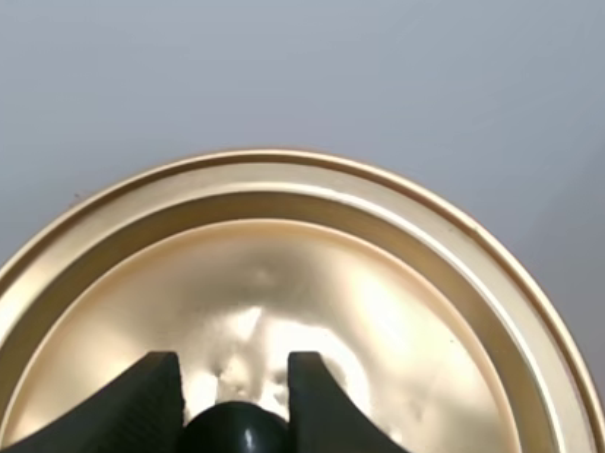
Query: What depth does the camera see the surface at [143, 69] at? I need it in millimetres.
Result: 251
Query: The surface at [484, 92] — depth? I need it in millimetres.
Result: 315
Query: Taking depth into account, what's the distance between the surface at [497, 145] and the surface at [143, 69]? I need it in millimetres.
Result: 202
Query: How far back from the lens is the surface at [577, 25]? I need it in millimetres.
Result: 318
